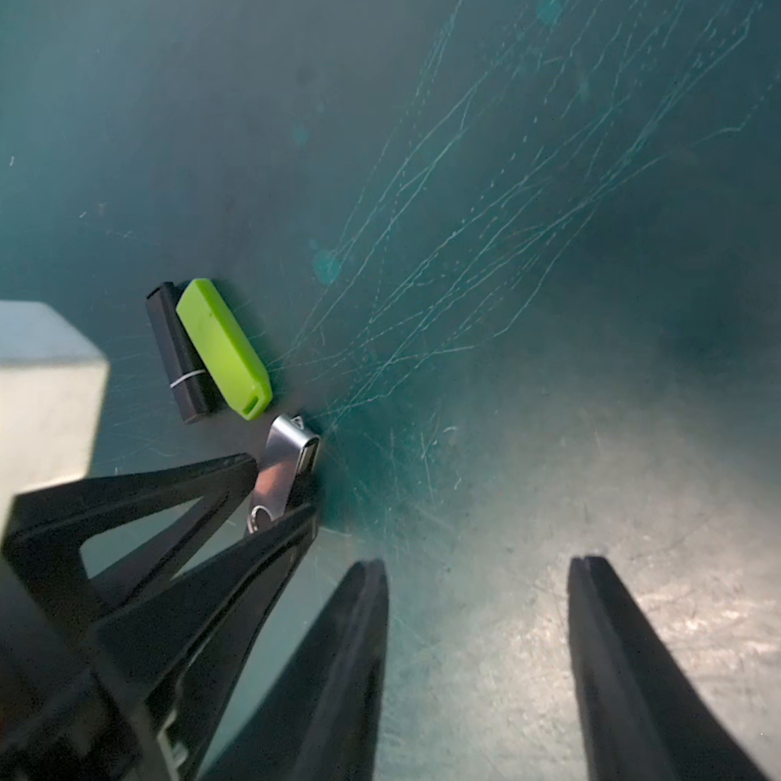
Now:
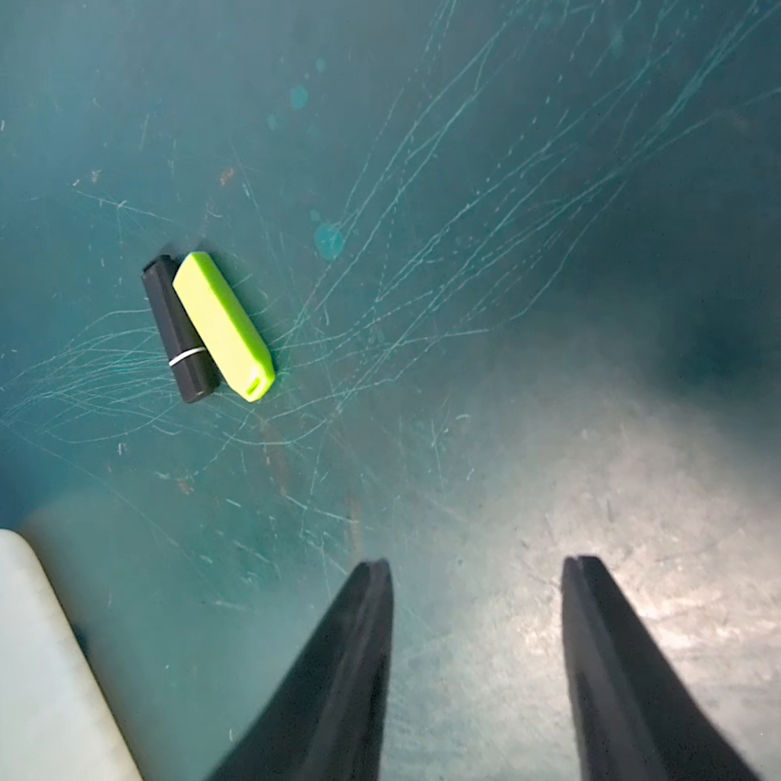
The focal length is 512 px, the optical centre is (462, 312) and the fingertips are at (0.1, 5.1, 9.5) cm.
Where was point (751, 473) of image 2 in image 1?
[714, 471]
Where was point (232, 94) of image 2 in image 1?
[236, 133]
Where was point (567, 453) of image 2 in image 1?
[547, 461]
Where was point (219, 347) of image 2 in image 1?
[220, 369]
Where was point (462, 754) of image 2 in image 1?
[451, 764]
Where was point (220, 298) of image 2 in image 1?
[222, 322]
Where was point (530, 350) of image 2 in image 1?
[511, 364]
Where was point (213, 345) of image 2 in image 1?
[213, 367]
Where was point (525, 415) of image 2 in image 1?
[507, 426]
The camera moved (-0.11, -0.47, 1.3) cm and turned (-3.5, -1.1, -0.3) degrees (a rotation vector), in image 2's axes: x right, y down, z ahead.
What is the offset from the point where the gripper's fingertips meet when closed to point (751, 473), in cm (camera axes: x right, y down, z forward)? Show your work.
In image 1: (714, 471)
Lens distortion: small
With the camera's turn undone = (714, 471) rotated by (3.5, 1.1, 0.3) degrees = (721, 440)
Disparity in y = 440 - 473 = -33 px
Pixels from centre = 440 - 312 = 128 px
Depth = (focal length × move down - pixels from centre × move ahead) / disparity = (512 × (-0.47) - 128 × 1.3) / (-33) = (-240.64 - 166.4) / (-33) = -407.04 / (-33) = 12.3 cm
Right of the camera ≈ 6.9 cm
Down from the camera ≈ 3.6 cm
Offset = (right, down, depth) - fingertips = (6.9, 3.6, 12.3) - (0.1, 5.1, 9.5) = (6.8, -1.5, 2.8) cm
Is that point where the fingertips would close? no
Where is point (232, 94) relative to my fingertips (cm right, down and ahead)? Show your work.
In image 1: (236, 133)
Lens distortion: small
With the camera's turn undone = (236, 133) rotated by (3.5, 1.1, 0.3) degrees = (244, 98)
Disparity in x = 244 - 232 = 12 px
Pixels from centre = 244 - 462 = -218 px
Depth = (focal length × move right - pixels from centre × move ahead) / disparity = (512 × (-0.11) - (-218) × 1.3) / 12 = (-56.32 - (-283.4)) / 12 = 227.08 / 12 = 18.9 cm
Right of the camera ≈ -8.5 cm
Down from the camera ≈ -7.5 cm
Offset = (right, down, depth) - fingertips = (-8.5, -7.5, 18.9) - (0.1, 5.1, 9.5) = (-8.6, -12.6, 9.4) cm
Is that point where the fingertips would close? no
